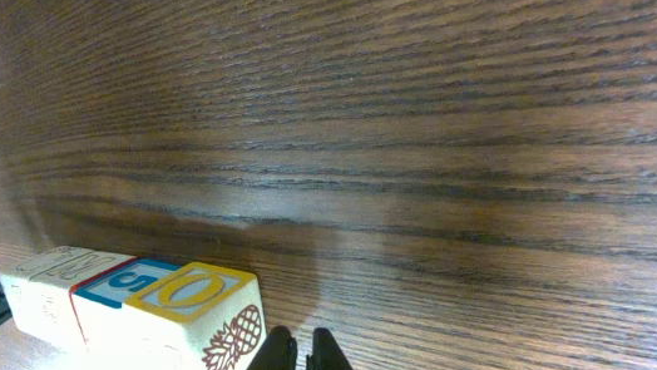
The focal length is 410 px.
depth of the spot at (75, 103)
Roughly 6.0 inches from the viewpoint.
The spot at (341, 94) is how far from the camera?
3.8 inches, roughly.
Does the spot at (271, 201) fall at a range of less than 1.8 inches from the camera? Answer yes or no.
No
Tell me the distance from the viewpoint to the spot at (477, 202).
Looks like 3.5 inches.
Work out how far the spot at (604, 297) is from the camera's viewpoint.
3.2 inches.
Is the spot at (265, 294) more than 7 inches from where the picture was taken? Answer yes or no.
No
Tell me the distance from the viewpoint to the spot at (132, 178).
Approximately 5.7 inches.
